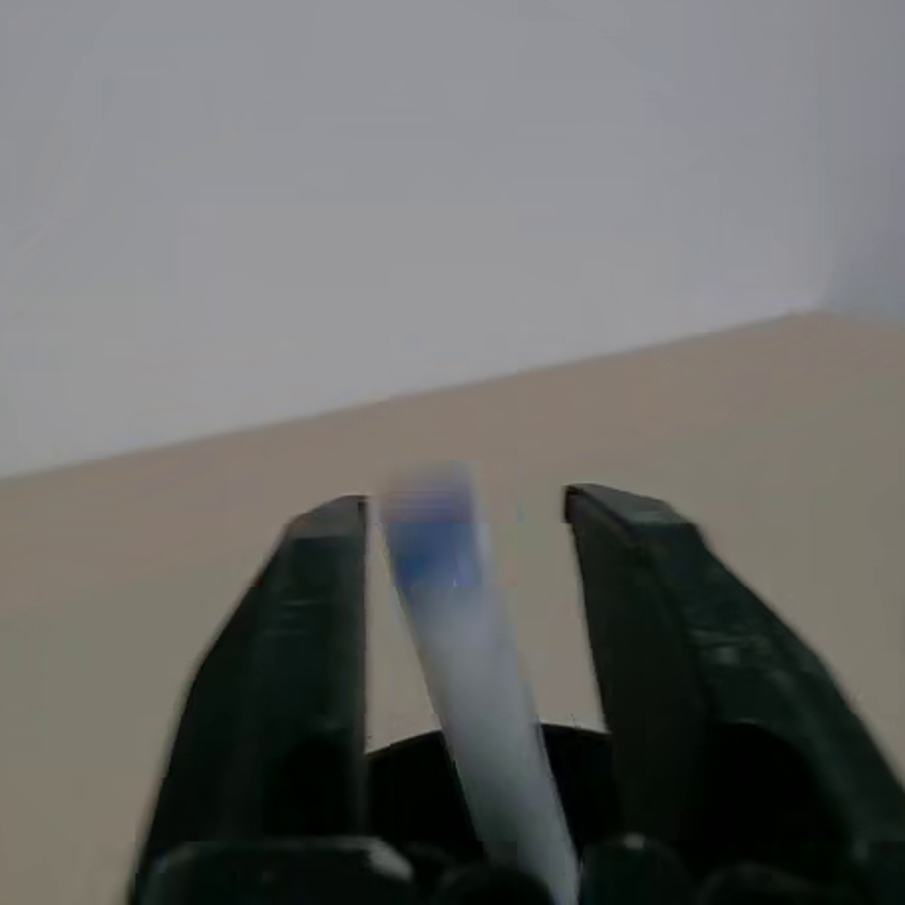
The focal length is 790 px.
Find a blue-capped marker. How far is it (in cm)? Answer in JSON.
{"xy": [452, 607], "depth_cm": 11.0}
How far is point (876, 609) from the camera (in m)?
0.344
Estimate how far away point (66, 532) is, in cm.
46.0
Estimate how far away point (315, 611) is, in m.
0.078
